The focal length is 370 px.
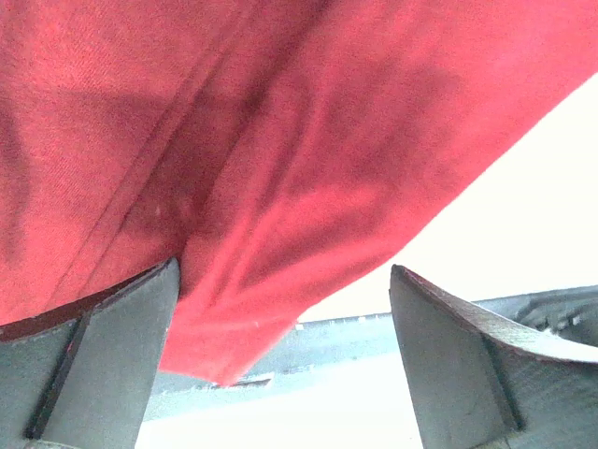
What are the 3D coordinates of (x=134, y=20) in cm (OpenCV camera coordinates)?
(-4.8, -6.0, 10.5)

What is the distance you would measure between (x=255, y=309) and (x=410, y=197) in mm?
104

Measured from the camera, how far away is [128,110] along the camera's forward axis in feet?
0.405

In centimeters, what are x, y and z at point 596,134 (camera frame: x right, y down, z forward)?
(16.6, -5.1, 20.1)

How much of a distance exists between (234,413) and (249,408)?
0.016 metres

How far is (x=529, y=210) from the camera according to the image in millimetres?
239

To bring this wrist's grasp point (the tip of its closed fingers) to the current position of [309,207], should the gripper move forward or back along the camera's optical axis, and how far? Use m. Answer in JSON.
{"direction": "forward", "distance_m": 0.028}

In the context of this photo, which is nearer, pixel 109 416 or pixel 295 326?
pixel 109 416

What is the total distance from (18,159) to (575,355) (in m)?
0.162

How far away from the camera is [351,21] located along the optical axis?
122 millimetres

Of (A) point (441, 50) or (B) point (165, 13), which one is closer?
(B) point (165, 13)

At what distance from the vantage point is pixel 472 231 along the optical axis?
238mm

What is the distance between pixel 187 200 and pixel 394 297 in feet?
0.310

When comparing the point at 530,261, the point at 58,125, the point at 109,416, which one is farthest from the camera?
the point at 530,261

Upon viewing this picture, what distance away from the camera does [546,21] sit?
142 mm

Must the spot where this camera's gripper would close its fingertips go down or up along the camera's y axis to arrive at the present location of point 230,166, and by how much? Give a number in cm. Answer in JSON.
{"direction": "up", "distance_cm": 4.2}

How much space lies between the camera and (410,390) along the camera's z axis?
0.120 metres

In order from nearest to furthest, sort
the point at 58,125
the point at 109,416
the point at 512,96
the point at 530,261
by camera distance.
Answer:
the point at 109,416 → the point at 58,125 → the point at 512,96 → the point at 530,261

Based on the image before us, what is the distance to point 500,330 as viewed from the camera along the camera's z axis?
80 mm

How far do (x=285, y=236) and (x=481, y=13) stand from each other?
0.121 m

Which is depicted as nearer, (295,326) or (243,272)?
(243,272)

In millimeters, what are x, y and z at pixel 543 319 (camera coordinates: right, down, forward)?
(257, 97, 379)

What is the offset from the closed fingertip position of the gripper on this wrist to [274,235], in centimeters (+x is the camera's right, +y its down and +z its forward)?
(-0.6, -1.4, 3.3)

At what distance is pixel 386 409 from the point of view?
1.616 feet

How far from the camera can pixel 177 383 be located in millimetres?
268

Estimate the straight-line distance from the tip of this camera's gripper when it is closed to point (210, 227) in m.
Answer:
0.040

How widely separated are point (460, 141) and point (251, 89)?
106 mm
